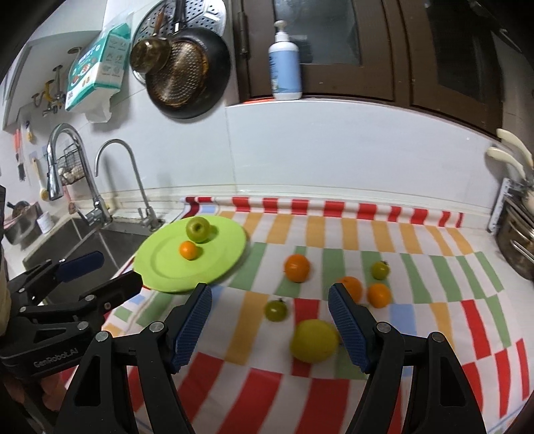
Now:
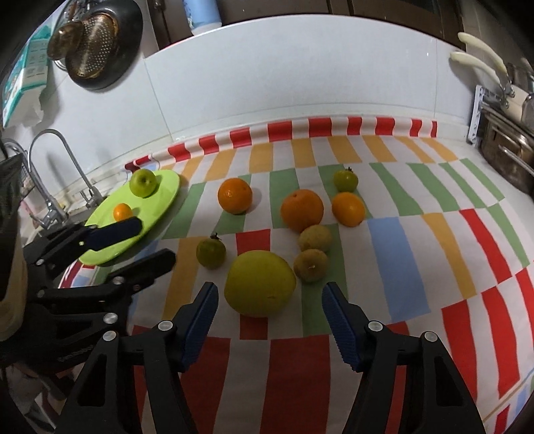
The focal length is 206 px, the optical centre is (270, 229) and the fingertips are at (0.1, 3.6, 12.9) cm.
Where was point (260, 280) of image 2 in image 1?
[320, 340]
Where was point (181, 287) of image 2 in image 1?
[244, 330]
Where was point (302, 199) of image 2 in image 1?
[349, 285]
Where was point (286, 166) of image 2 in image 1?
[336, 245]
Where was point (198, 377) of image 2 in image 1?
[252, 399]
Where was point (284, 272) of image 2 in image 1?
[332, 335]
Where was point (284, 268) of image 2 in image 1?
[332, 333]
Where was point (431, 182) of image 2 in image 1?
[444, 275]
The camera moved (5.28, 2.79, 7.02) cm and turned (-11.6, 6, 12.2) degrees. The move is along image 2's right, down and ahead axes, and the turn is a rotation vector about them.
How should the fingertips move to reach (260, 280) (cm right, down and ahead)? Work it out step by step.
Same point in image 1: (320, 340)
Lens distortion: too large to triangulate
Depth by eye: about 12.7 cm
Right of the camera = (x - centre x) * depth / focal length = (260 - 270) * 12.7 / 206 = -0.6 cm
Down from the camera = (y - centre y) * depth / focal length = (280 - 229) * 12.7 / 206 = 3.1 cm
Offset = (right, down, depth) - fingertips = (-0.6, 3.1, 12.7) - (0.1, 3.6, 12.9) = (-0.7, -0.5, -0.2) cm
Is that point where the fingertips would close? yes
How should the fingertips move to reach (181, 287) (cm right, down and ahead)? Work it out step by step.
Same point in image 1: (244, 330)
Lens distortion: too large to triangulate
Depth by eye: about 18.0 cm
Right of the camera: about -8.6 cm
Down from the camera: about 5.6 cm
Offset = (right, down, depth) - fingertips = (-8.6, 5.6, 18.0) - (0.1, 3.6, 12.9) = (-8.7, 2.0, 5.1) cm
Is that point where the fingertips would close? no
